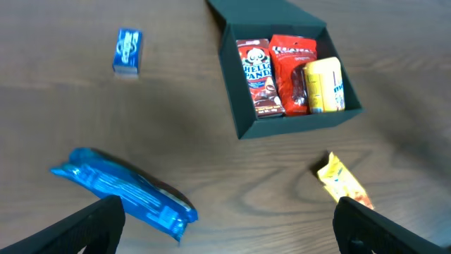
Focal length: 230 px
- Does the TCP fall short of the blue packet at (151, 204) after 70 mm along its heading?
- Yes
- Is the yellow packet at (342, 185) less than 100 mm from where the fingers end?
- No
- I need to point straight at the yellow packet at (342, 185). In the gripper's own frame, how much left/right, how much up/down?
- Right 187 mm, down 176 mm
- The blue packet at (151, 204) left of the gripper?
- Yes
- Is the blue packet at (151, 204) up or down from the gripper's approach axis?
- Down
